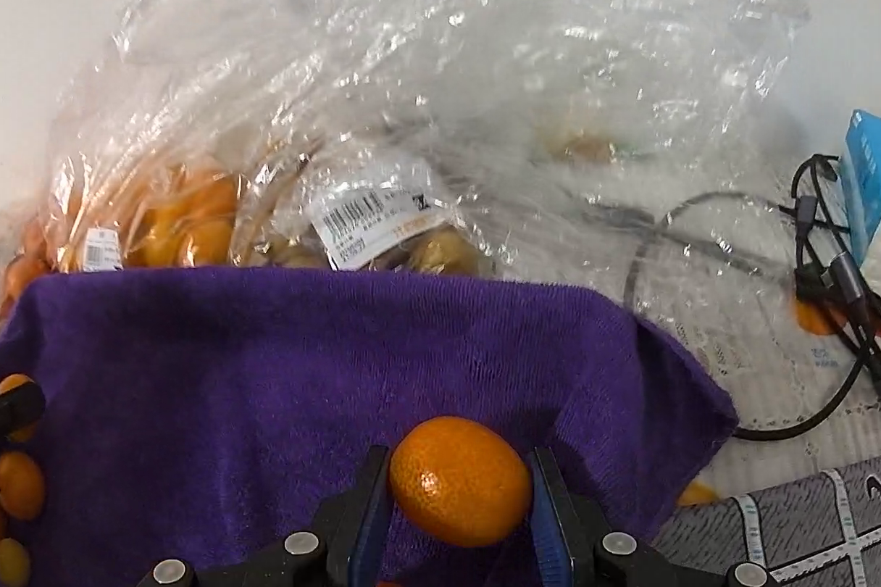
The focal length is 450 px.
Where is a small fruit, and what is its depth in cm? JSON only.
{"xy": [461, 481], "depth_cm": 10.0}
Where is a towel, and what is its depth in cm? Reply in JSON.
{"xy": [216, 400], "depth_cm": 16.1}
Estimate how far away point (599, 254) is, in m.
0.173
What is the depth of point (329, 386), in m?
0.158
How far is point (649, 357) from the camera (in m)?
0.136
